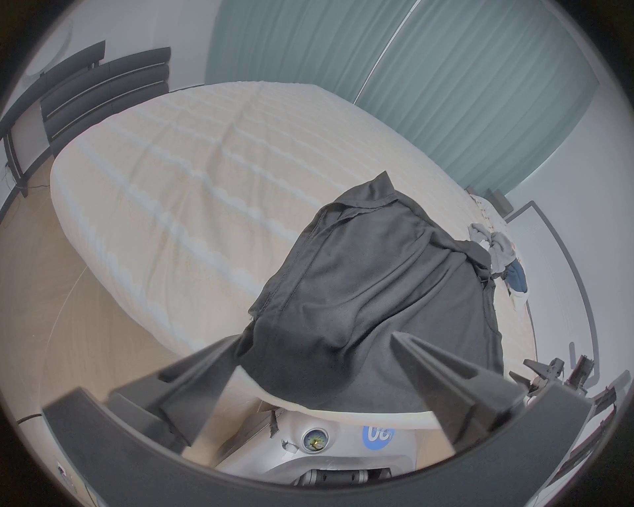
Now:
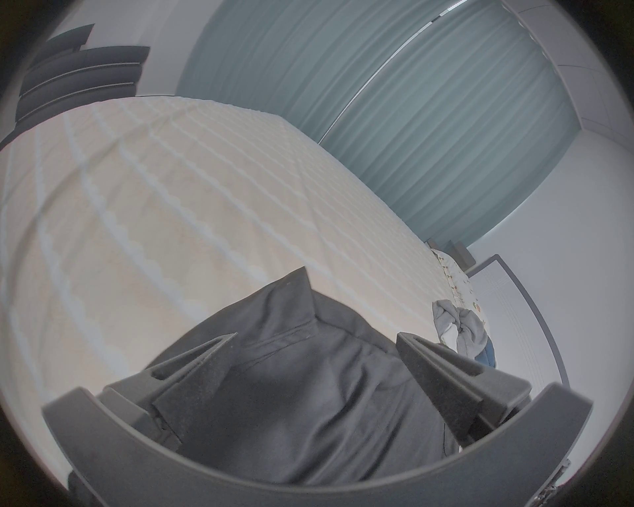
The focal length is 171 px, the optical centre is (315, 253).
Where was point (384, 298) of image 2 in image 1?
[429, 207]
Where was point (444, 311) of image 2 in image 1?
[478, 231]
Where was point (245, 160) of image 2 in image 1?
[322, 122]
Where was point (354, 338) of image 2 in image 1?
[414, 215]
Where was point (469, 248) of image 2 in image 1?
[506, 195]
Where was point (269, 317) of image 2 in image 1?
[375, 191]
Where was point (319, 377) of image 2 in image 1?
[402, 222]
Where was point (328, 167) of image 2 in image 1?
[371, 124]
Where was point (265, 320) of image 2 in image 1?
[373, 192]
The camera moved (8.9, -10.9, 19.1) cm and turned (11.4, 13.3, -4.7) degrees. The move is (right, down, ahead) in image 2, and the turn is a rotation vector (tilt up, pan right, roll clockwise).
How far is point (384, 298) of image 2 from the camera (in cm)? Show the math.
Match in image 1: (429, 207)
Lens distortion: too large to triangulate
Depth ≈ 33.1 cm
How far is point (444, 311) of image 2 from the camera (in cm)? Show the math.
Match in image 1: (478, 231)
Lens distortion: too large to triangulate
Depth ≈ 45.7 cm
